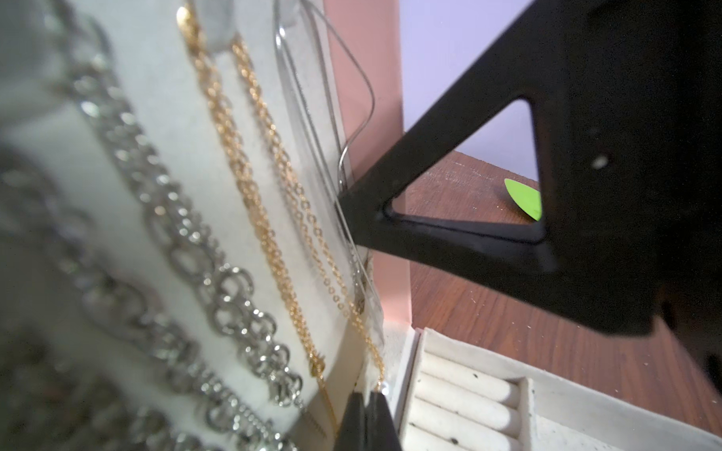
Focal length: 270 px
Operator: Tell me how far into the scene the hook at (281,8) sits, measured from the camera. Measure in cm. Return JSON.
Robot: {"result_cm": 6.6}
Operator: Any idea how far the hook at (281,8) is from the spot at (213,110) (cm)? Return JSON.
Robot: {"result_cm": 2.9}
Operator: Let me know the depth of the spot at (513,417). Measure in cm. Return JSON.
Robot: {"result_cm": 17.9}
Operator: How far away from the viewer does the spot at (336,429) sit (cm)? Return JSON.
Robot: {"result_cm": 9.9}
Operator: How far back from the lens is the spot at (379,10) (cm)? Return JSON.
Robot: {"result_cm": 8.0}
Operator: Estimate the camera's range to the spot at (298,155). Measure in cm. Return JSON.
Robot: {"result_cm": 8.0}
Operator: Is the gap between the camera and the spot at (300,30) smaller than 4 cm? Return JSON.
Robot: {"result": false}
